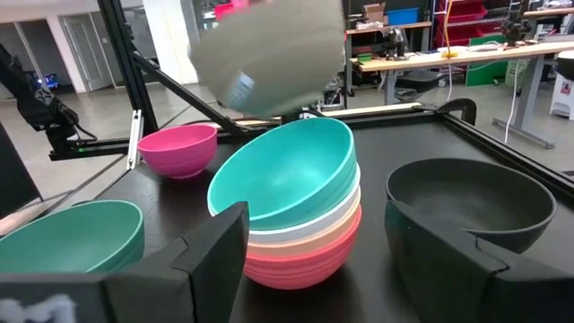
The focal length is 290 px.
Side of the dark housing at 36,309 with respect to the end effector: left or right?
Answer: Left
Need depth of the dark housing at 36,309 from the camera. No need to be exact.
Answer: Around 36 mm
